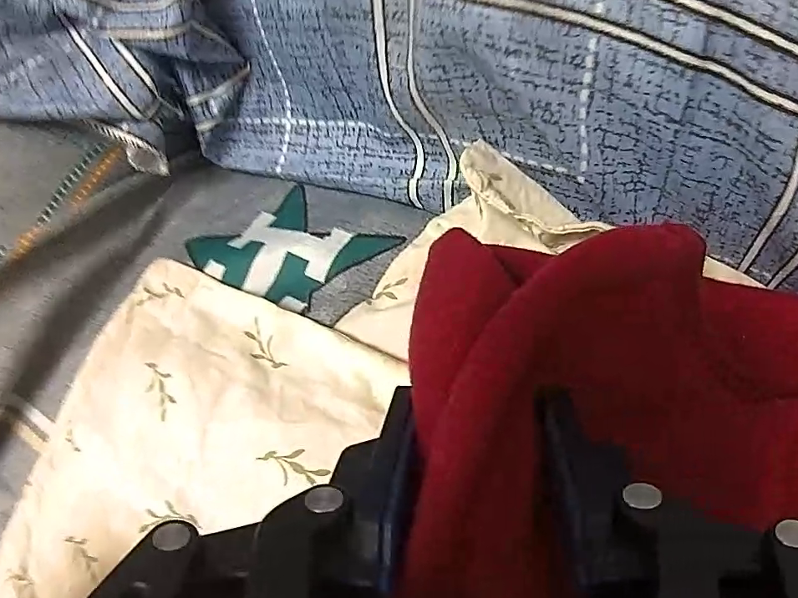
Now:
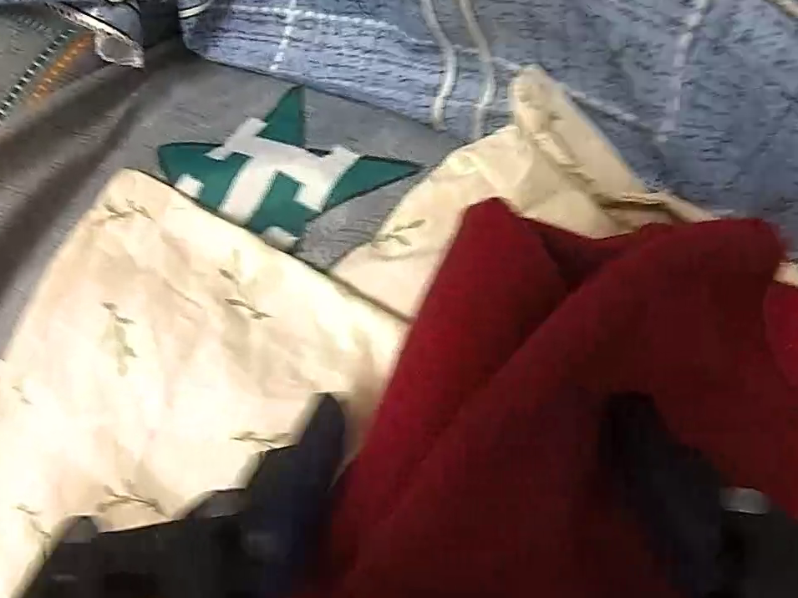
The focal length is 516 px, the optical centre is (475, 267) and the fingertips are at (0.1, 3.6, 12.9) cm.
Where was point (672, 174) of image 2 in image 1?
[604, 210]
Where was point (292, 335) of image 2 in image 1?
[306, 378]
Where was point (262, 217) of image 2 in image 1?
[277, 290]
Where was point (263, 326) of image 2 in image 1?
[281, 373]
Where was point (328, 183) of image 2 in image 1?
[329, 258]
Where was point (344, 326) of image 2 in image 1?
[348, 367]
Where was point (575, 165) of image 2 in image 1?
[517, 212]
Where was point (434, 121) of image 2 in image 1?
[411, 200]
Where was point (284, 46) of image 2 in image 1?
[285, 151]
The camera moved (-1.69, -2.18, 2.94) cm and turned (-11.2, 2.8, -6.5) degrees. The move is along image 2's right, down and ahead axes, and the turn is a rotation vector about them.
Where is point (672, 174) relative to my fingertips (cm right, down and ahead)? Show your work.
In image 1: (604, 210)
Lens distortion: too large to triangulate
Depth by eye ≈ 13.7 cm
Right of the camera ≈ 5.6 cm
Down from the camera ≈ -2.6 cm
Offset = (right, down, depth) − fingertips = (5.6, -2.6, 13.7) − (0.1, 3.6, 12.9) = (5.5, -6.2, 0.8) cm
Between the fingers? no
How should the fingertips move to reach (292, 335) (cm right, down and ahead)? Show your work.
In image 1: (306, 378)
Lens distortion: small
Without the rotation = (306, 378) rotated by (11.2, -2.8, 6.5) degrees = (275, 256)
Parallax in y = 256 − 335 = -79 px
Pixels from centre = 256 − 267 = -11 px
Depth = (focal length × move down − pixels from centre × move ahead) ÷ parallax = (516 × (-2.18) − (-11) × 2.94) ÷ (-79) = (-1124.88 − (-32.34)) ÷ (-79) = -1092.54 ÷ (-79) = 13.8 cm
Right of the camera ≈ -5.1 cm
Down from the camera ≈ 1.9 cm
Offset = (right, down, depth) − fingertips = (-5.1, 1.9, 13.8) − (0.1, 3.6, 12.9) = (-5.2, -1.7, 0.9) cm
Between the fingers? no
